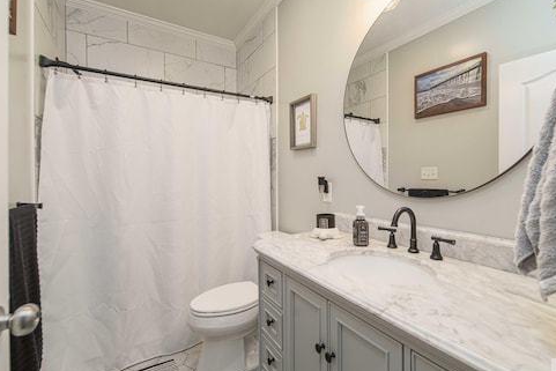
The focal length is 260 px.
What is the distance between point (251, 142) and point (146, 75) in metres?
1.18

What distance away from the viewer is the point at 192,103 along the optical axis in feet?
6.25

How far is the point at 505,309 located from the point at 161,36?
9.63ft

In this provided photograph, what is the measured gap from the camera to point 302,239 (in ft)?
4.40

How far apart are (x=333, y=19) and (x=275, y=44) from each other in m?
0.67

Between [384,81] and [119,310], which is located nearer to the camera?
[384,81]

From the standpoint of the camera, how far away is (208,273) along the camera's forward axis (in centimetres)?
196

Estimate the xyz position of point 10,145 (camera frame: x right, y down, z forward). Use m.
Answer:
(-1.04, -0.16, 1.14)

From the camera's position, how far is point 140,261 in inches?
70.6

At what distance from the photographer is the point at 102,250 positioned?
5.59 feet

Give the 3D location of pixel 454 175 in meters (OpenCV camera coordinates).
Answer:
(0.68, -0.04, 0.95)

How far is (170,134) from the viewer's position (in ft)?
6.11

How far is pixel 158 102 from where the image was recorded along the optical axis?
5.97 ft

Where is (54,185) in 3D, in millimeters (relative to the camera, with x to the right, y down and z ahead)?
(-1214, -3, 1579)

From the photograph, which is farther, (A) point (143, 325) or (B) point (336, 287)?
(A) point (143, 325)

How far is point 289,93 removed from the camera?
1.91 metres

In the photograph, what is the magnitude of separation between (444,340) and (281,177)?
167cm

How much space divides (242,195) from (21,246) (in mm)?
1244

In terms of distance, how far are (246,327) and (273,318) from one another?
0.50m

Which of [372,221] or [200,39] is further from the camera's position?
[200,39]

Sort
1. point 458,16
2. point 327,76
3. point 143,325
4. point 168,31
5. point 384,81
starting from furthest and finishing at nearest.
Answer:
point 168,31
point 143,325
point 327,76
point 384,81
point 458,16

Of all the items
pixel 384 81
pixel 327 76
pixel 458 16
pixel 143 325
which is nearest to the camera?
pixel 458 16

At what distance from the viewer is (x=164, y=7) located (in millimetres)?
2191
